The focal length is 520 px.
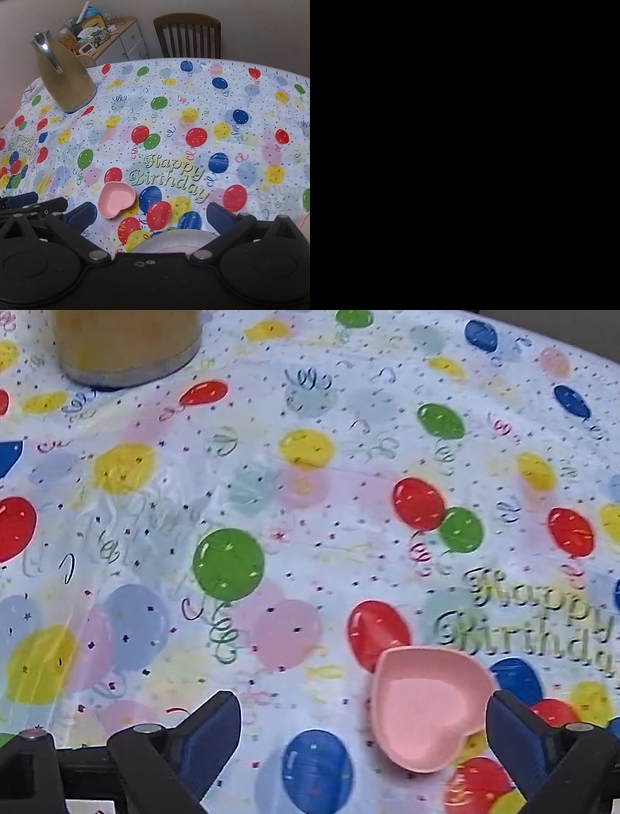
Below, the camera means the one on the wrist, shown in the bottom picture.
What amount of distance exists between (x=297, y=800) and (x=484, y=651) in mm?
145

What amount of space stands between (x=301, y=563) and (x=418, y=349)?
0.972ft

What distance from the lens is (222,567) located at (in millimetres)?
321

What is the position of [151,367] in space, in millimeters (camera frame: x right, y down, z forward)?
(-137, -164, 410)

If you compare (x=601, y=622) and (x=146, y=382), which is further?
(x=146, y=382)

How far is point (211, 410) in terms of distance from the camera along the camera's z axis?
0.38 metres

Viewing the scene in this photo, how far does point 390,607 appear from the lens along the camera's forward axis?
1.030ft

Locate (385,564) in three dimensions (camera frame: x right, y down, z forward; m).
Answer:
(0.048, 0.002, 0.332)

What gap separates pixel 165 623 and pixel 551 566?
0.27m

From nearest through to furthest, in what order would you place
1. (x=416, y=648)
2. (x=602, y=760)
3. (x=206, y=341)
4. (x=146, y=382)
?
(x=602, y=760) < (x=416, y=648) < (x=146, y=382) < (x=206, y=341)

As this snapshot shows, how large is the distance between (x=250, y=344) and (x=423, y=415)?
17.5 centimetres

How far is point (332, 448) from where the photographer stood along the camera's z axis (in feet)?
1.28

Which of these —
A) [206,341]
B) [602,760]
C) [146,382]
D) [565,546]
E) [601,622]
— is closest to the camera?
[602,760]

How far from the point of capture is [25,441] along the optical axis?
1.145 feet

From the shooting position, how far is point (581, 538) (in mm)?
368

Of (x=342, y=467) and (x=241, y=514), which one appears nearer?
(x=241, y=514)

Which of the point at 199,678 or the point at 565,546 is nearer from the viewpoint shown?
the point at 199,678

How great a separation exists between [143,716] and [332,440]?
246 millimetres

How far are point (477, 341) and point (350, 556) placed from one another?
337 mm

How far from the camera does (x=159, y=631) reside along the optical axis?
290 millimetres

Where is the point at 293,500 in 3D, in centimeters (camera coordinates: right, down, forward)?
(-1.1, -4.1, 35.5)

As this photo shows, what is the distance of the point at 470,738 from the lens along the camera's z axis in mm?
271

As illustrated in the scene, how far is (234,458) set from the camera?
1.192 ft
